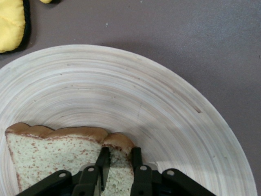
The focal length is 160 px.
### At what distance from the camera does the spot at pixel (90, 68) appear?
13.6 centimeters

### I want to know how far the plate at (163, 106) is from the camera.
13.9 centimeters

### how about the spot at pixel (110, 189), is it farther than 8 centimeters from the camera
(yes/no)
yes

### What is the depth separation between the spot at pixel (184, 93) and the spot at pixel (132, 167), the farther of the two?
2.2 centimeters

### The spot at pixel (232, 108) is less than 40 centimeters from camera, true? (yes/no)
yes

